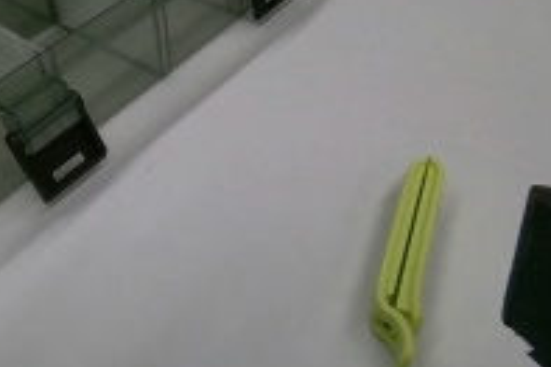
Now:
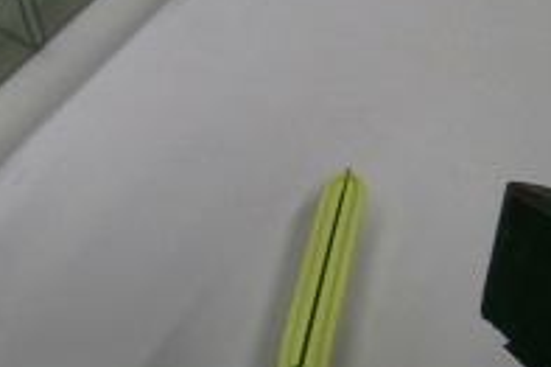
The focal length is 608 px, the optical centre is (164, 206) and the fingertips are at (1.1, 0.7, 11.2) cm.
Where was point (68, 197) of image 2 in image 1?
[191, 180]
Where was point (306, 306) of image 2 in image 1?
[399, 251]
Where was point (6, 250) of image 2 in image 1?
[141, 216]
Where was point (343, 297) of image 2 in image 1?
[430, 248]
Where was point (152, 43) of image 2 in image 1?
[256, 75]
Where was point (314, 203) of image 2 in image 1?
[401, 182]
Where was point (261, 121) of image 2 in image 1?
[351, 129]
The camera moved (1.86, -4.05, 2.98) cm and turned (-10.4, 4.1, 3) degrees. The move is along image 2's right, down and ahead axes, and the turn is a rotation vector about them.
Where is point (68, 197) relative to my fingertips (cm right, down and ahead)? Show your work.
Same point in image 1: (191, 180)
Lens distortion: small
Corrected for the turn = (191, 180) rotated by (10.4, -4.1, -3) degrees = (143, 67)
Disparity in y = 67 - 197 = -130 px
Pixels from centre = 67 - 206 = -139 px
Depth = (focal length × move down - pixels from centre × move ahead) / disparity = (608 × (-4.05) - (-139) × 2.98) / (-130) = (-2462.4 - (-414.22)) / (-130) = -2048.18 / (-130) = 15.8 cm
Right of the camera = (x - centre x) × depth / focal length = (68 - 164) × 15.8 / 608 = -2.5 cm
Down from the camera = (y - centre y) × depth / focal length = (197 - 206) × 15.8 / 608 = -0.2 cm
Offset = (right, down, depth) - fingertips = (-2.5, -0.2, 15.8) - (1.1, 0.7, 11.2) = (-3.6, -0.9, 4.6) cm
Would the fingertips close on that exact spot? no
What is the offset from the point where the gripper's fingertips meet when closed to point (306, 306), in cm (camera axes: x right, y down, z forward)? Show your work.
Same point in image 1: (399, 251)
Lens distortion: small
Corrected for the turn = (399, 251) rotated by (10.4, -4.1, -3) degrees = (350, 130)
Disparity in y = 130 - 306 = -176 px
Pixels from centre = 130 - 206 = -76 px
Depth = (focal length × move down - pixels from centre × move ahead) / disparity = (608 × (-4.05) - (-76) × 2.98) / (-176) = (-2462.4 - (-226.48)) / (-176) = -2235.92 / (-176) = 12.7 cm
Right of the camera = (x - centre x) × depth / focal length = (306 - 164) × 12.7 / 608 = 3.0 cm
Down from the camera = (y - centre y) × depth / focal length = (306 - 206) × 12.7 / 608 = 2.1 cm
Offset = (right, down, depth) - fingertips = (3.0, 2.1, 12.7) - (1.1, 0.7, 11.2) = (1.9, 1.4, 1.5) cm
Would the fingertips close on that exact spot? no
